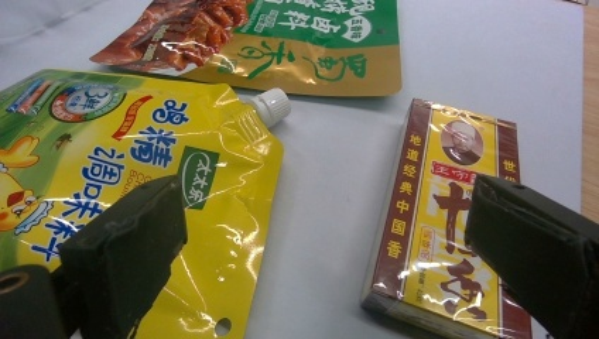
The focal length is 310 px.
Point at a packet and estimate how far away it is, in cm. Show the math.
Pixel: (315, 47)
Edges: (105, 48), (399, 48)
Size in the image = 399 - 105 = 294 px
Physical size ≈ 22.9 cm
Distance from the camera = focal length · physical size / size in the image = 310 · 22.9 / 294 = 24.1 cm
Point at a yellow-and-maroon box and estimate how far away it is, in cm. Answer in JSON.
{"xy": [433, 286], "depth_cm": 12.2}
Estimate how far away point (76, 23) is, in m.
0.276
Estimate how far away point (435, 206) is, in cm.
14.2
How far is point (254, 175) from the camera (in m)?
0.166
